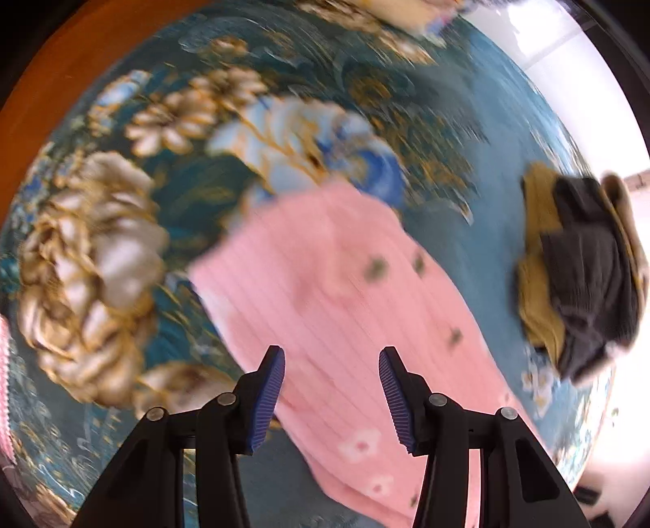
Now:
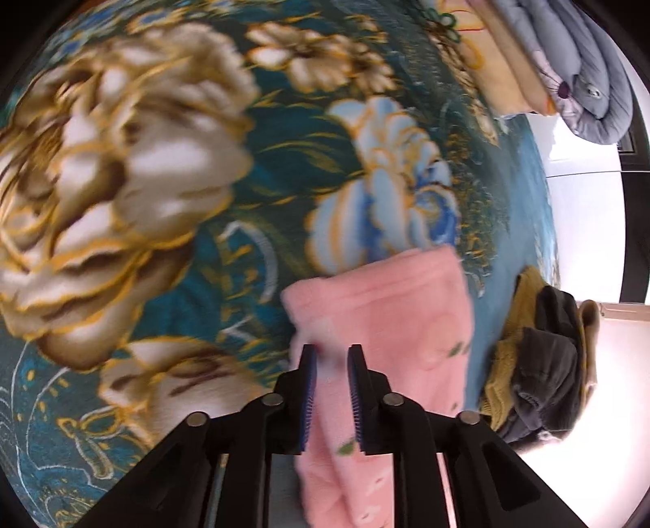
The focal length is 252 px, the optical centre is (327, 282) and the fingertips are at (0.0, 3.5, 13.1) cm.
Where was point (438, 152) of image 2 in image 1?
[344, 110]
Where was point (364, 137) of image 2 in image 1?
[250, 148]
